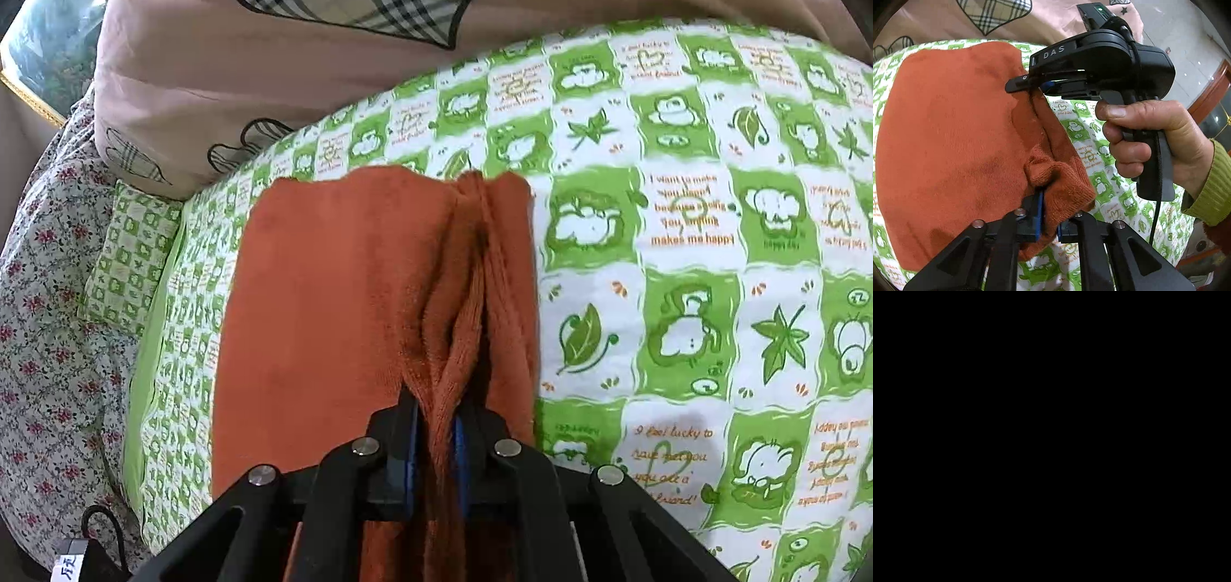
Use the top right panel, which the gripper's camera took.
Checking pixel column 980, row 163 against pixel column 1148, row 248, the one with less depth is pixel column 1148, row 248.
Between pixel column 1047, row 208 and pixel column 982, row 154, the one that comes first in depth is pixel column 1047, row 208.
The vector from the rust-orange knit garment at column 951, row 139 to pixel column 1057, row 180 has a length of 11 cm.
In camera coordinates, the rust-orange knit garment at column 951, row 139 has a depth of 11 cm.
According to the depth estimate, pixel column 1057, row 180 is 10 cm from the camera.
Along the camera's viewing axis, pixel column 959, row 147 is 11 cm out.
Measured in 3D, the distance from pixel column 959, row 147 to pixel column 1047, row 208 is 10 cm.
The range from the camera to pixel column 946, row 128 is 11 cm.
